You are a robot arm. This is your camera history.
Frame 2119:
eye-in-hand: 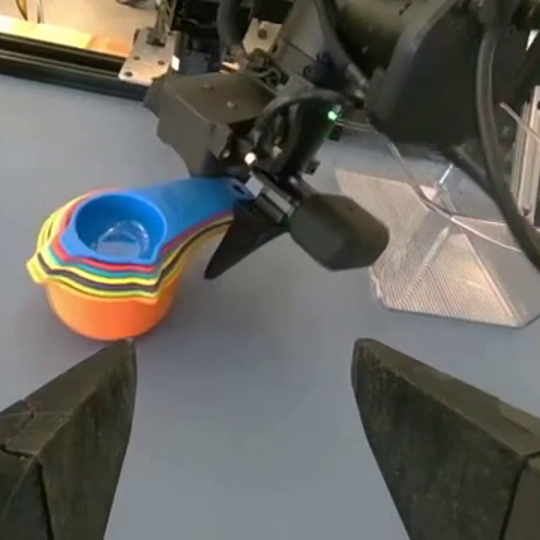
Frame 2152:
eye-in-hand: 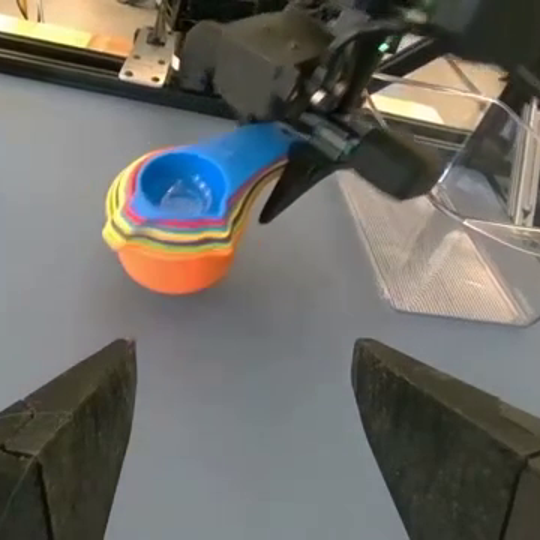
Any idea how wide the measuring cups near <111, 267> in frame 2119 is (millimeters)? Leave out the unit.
74
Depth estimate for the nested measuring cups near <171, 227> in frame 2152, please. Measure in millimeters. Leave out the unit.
268
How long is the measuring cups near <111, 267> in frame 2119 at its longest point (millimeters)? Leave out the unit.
105
